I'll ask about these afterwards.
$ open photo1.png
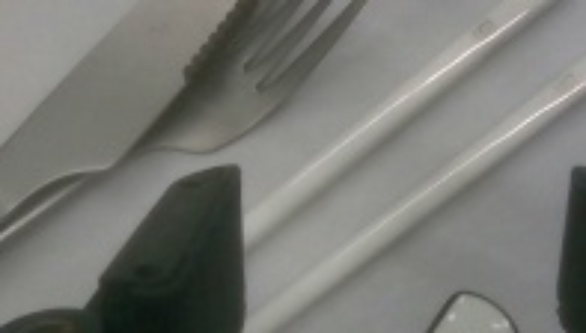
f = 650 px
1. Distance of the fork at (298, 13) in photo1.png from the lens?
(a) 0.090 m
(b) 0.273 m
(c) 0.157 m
c
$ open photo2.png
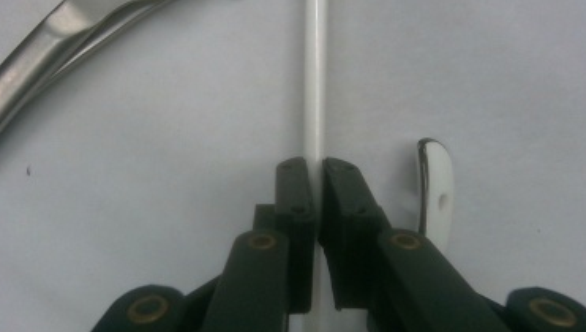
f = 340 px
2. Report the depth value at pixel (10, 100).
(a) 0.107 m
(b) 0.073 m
a
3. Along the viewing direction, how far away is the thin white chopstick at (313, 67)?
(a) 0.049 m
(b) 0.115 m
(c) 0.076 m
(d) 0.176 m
b
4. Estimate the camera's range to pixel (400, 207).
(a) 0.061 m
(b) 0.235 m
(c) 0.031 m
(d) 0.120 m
d
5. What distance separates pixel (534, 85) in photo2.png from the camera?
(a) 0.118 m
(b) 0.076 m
a
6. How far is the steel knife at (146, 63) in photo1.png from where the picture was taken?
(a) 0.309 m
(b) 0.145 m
b
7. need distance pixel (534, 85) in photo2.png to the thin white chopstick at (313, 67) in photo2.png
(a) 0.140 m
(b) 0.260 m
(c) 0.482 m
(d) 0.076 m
d
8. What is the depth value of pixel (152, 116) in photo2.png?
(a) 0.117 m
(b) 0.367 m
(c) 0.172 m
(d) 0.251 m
a
